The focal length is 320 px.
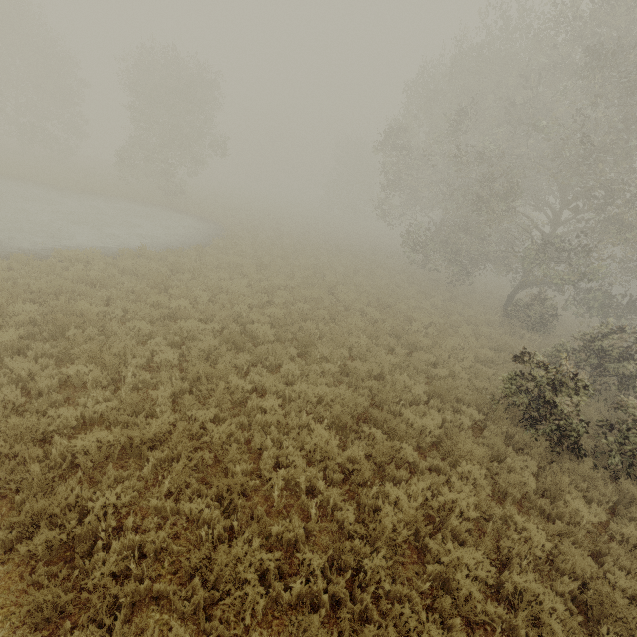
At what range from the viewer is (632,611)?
180 inches

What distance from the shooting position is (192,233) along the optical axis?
21156 mm

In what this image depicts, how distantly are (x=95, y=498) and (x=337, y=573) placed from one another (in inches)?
141

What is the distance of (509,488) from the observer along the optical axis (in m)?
6.64

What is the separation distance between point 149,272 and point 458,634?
1239 centimetres

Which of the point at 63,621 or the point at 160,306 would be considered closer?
the point at 63,621

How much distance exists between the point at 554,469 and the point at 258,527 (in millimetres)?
7099

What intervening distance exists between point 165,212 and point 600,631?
29204 millimetres

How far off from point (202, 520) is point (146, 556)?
0.75 m

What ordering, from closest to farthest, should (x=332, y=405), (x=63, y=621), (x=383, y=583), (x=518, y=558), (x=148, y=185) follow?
(x=63, y=621) → (x=383, y=583) → (x=518, y=558) → (x=332, y=405) → (x=148, y=185)

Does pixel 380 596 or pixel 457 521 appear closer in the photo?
pixel 380 596

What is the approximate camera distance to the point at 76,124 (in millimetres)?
29484

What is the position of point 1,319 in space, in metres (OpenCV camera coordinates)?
(-6.92, 0.03, 6.95)

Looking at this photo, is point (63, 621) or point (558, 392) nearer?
point (63, 621)

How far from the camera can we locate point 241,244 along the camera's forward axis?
19500mm

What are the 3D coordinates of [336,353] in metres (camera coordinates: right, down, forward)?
(0.56, 1.07, 9.61)

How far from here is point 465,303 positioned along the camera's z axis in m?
19.9

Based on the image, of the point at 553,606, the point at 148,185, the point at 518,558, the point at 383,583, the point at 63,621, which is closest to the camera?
the point at 63,621

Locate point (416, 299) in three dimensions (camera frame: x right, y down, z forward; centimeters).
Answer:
(553, -109, 1797)

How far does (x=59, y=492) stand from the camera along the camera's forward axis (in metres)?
4.41

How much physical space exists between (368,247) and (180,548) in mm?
28583

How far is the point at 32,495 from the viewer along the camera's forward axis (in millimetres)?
4332

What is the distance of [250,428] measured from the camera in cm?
664
